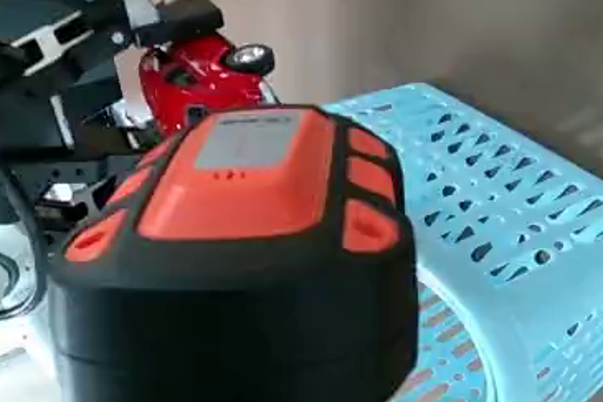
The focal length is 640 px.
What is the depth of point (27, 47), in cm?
25.0
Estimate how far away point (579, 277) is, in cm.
36.8
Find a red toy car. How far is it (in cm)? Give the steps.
Location: (202, 75)
Opposite edges: (144, 97), (273, 55)
Apparent size = √((273 − 144)² + (97 − 55)²) = 136 px
Physical size ≈ 5.8 cm
Distance = focal length × physical size / apparent size = 640 × 5.8 / 136 = 27.3 cm
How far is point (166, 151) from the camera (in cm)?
15.0
